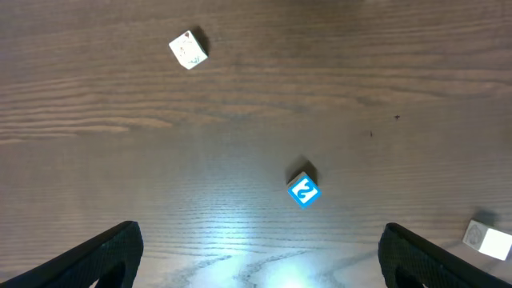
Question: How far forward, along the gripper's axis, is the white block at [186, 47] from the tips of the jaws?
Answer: 25.6 centimeters ahead.

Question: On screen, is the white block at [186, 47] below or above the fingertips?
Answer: The white block at [186, 47] appears above the fingertips in the picture.

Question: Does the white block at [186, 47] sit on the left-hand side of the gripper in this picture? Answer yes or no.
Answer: Yes.

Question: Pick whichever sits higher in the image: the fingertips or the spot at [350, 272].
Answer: In the image, the fingertips appear higher than the spot at [350, 272].

